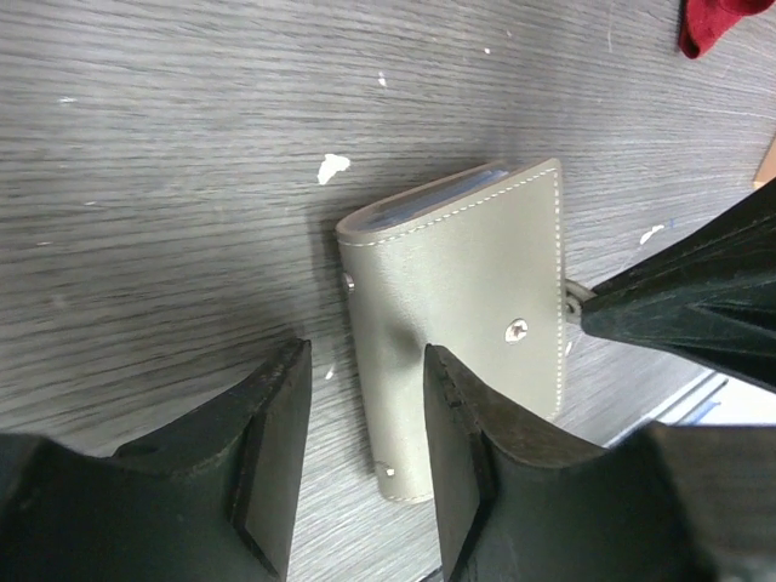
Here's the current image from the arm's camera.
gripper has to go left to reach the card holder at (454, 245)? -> No.
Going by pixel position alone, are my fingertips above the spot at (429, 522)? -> Yes.
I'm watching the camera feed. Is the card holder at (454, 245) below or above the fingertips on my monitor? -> The card holder at (454, 245) appears above the fingertips in the image.
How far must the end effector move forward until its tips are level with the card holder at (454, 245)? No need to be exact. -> That'd be 2 cm.
